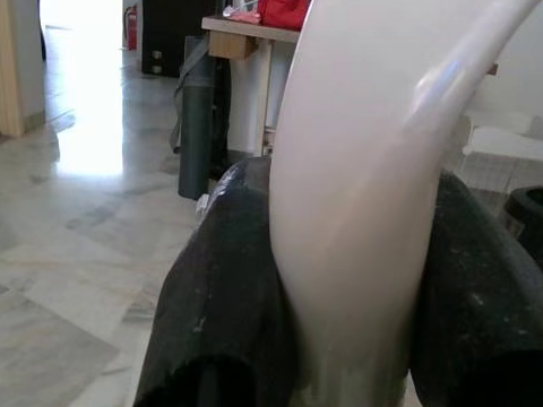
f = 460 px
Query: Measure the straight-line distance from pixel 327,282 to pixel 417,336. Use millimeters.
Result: 15 millimetres
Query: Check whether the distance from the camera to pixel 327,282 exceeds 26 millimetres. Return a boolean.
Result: True
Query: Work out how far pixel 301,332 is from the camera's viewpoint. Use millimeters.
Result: 63 millimetres
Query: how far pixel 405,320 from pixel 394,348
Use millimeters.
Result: 5 millimetres
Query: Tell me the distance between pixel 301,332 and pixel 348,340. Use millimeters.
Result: 6 millimetres
